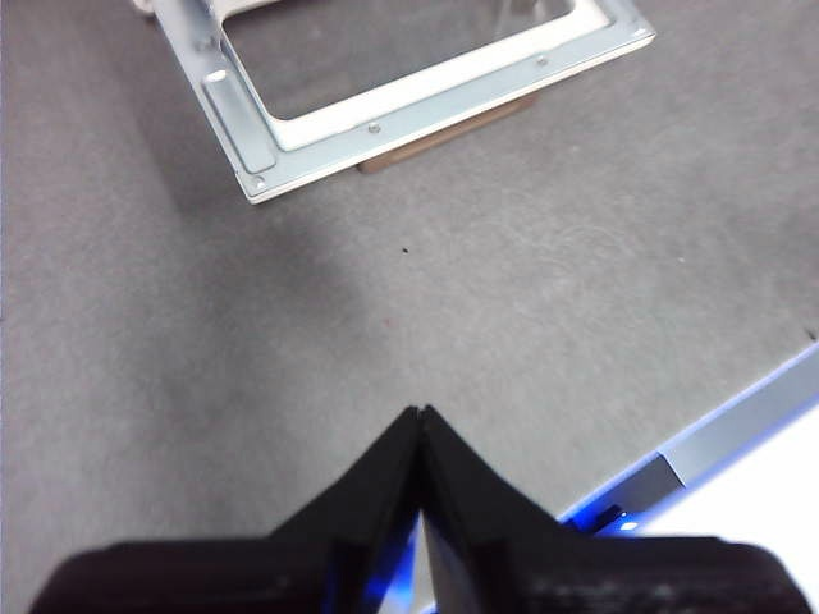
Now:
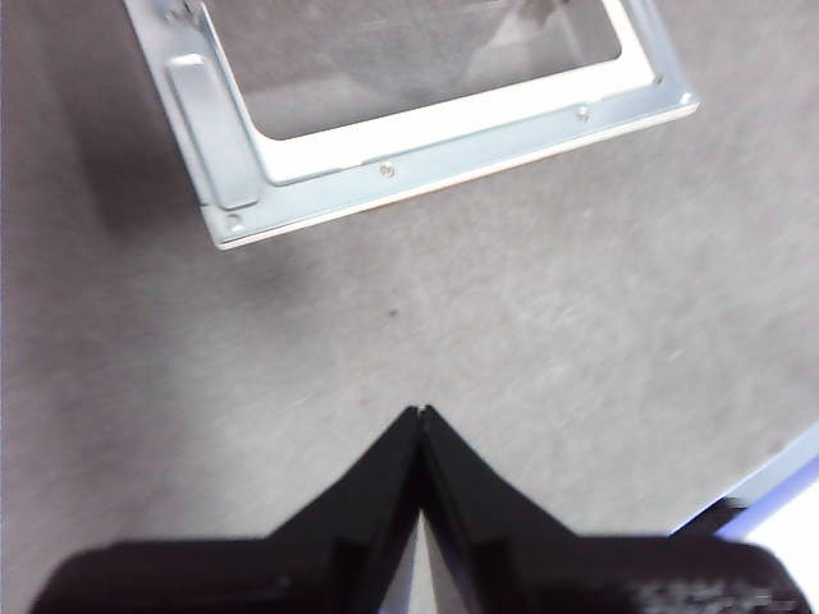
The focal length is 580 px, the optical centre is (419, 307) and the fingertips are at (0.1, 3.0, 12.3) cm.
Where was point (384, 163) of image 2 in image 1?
[371, 124]
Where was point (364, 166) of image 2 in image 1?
[355, 129]
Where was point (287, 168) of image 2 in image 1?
[296, 139]
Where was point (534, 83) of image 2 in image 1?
[495, 45]
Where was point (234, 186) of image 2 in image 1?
[257, 156]
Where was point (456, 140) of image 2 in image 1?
[429, 98]
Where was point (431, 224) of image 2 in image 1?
[431, 177]
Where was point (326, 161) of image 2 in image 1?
[326, 130]
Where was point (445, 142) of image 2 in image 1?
[421, 101]
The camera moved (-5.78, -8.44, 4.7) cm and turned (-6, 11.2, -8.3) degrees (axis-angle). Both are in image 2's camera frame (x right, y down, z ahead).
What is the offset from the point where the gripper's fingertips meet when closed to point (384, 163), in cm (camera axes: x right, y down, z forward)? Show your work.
In image 1: (371, 124)
Lens distortion: small
With the camera's turn undone = (371, 124) rotated by (6, -11.2, 8.3) degrees = (283, 33)
Disparity in y = 33 − 163 = -130 px
Pixels from centre = 33 − 307 = -274 px
Depth = (focal length × move down − pixels from centre × move ahead) ÷ disparity = (580 × (-8.44) − (-274) × 4.7) ÷ (-130) = (-4895.2 − (-1287.8)) ÷ (-130) = -3607.4 ÷ (-130) = 27.7 cm
Right of the camera = (x − centre x) × depth ÷ focal length = (384 − 419) × 27.7 ÷ 580 = -1.7 cm
Down from the camera = (y − centre y) × depth ÷ focal length = (163 − 307) × 27.7 ÷ 580 = -6.9 cm
Offset = (right, down, depth) − fingertips = (-1.7, -6.9, 27.7) − (0.1, 3.0, 12.3) = (-1.8, -9.9, 15.4) cm
Between the fingers? no
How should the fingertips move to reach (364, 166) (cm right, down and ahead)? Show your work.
In image 1: (355, 129)
Lens distortion: small
With the camera's turn undone = (355, 129) rotated by (6, -11.2, 8.3) degrees = (265, 35)
Disparity in y = 35 − 166 = -131 px
Pixels from centre = 35 − 307 = -272 px
Depth = (focal length × move down − pixels from centre × move ahead) ÷ disparity = (580 × (-8.44) − (-272) × 4.7) ÷ (-131) = (-4895.2 − (-1278.4)) ÷ (-131) = -3616.8 ÷ (-131) = 27.6 cm
Right of the camera = (x − centre x) × depth ÷ focal length = (364 − 419) × 27.6 ÷ 580 = -2.6 cm
Down from the camera = (y − centre y) × depth ÷ focal length = (166 − 307) × 27.6 ÷ 580 = -6.7 cm
Offset = (right, down, depth) − fingertips = (-2.6, -6.7, 27.6) − (0.1, 3.0, 12.3) = (-2.7, -9.7, 15.3) cm
Between the fingers? no
